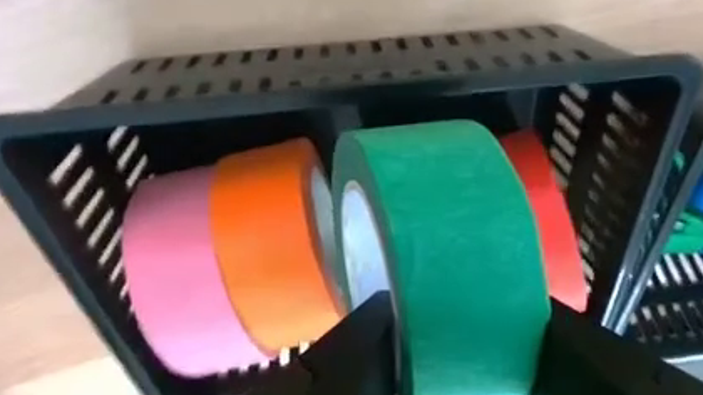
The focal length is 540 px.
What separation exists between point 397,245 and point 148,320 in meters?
0.085

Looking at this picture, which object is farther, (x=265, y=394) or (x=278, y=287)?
(x=278, y=287)

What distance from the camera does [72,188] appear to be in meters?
0.133

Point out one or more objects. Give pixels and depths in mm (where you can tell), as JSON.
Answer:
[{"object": "green tape roll", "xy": [447, 266], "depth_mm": 84}, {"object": "black basket", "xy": [59, 139]}]

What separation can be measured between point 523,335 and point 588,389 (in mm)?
16

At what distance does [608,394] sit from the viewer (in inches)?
2.59

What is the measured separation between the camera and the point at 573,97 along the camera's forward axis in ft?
0.527

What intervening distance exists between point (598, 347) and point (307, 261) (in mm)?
78

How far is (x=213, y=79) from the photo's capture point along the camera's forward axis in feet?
0.420

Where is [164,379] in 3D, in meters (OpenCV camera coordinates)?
(-0.056, 0.055, 0.169)

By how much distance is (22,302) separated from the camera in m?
0.222

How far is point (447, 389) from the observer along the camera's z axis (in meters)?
0.086

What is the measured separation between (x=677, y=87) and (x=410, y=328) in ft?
0.275

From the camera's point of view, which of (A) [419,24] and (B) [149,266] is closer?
(B) [149,266]

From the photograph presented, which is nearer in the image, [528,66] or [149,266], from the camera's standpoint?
[528,66]

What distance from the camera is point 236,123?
0.172m

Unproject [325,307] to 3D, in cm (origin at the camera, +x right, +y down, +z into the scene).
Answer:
(-0.7, 2.9, 14.5)

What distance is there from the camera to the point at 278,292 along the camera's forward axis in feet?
0.456
